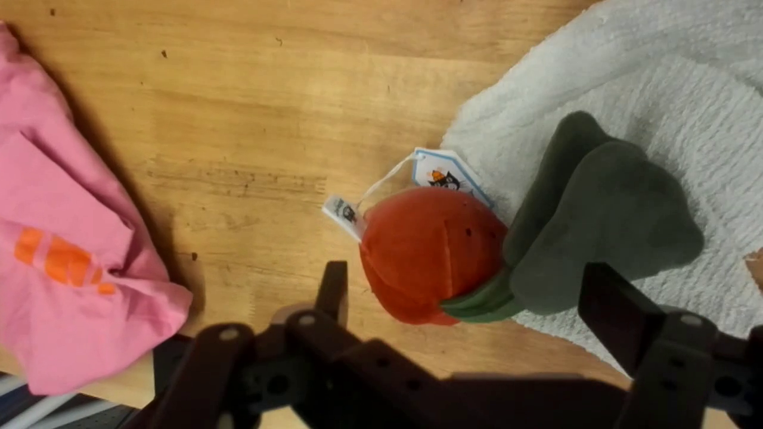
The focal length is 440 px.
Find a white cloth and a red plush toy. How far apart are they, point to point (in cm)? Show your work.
White cloth: at (710, 119), depth ≈ 20.1 cm
Red plush toy: at (429, 249), depth ≈ 19.3 cm
Difference in the image plane ≈ 14.2 cm
Depth difference = 20.1 − 19.3 = 0.8 cm
Total distance = √(difference in the image plane² + depth difference²) = √(14.2² + 0.8²) = 14.2 cm
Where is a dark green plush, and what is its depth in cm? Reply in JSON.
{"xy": [625, 220], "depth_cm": 18.1}
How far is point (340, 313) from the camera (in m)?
0.129
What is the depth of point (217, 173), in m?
0.307
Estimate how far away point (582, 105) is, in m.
0.217
